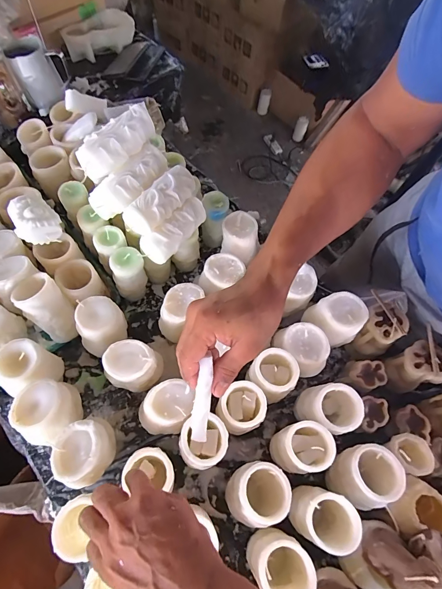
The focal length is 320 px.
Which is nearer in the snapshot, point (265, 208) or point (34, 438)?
point (34, 438)

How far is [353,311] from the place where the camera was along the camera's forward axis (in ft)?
1.581

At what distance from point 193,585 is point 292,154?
6.045ft

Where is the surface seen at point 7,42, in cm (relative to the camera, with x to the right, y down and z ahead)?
(-43.5, -50.3, 63.3)

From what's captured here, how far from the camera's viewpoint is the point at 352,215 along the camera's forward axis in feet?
1.294

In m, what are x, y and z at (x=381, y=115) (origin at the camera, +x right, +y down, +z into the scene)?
(0.158, -0.178, 0.351)

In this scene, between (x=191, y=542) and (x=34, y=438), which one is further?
(x=34, y=438)

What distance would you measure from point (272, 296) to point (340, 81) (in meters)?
1.545

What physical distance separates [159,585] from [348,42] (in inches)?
63.53

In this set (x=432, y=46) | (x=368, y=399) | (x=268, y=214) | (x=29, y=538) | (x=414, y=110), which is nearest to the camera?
(x=432, y=46)

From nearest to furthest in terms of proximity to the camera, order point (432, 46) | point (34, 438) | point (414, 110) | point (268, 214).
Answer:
point (432, 46), point (414, 110), point (34, 438), point (268, 214)

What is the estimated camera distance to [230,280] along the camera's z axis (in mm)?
493

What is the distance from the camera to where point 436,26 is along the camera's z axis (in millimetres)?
271

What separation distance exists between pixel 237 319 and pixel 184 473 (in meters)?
0.290

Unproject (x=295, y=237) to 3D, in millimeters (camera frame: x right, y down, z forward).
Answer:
(76, -57, 347)

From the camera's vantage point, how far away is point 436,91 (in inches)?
11.71

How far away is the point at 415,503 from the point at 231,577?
0.919ft

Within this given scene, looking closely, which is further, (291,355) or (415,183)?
(415,183)

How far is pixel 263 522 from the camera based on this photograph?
13.38 inches

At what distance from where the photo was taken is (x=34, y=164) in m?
0.591

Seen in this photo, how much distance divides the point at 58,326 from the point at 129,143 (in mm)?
291

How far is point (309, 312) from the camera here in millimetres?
523

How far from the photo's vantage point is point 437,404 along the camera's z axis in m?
0.491
